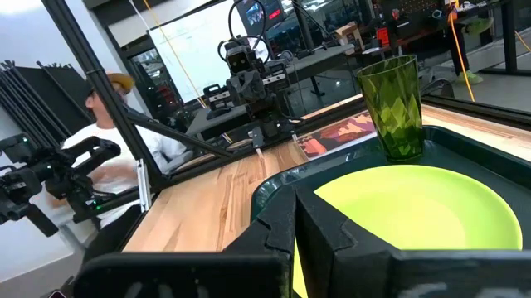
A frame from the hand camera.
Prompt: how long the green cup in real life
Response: 16.8 cm

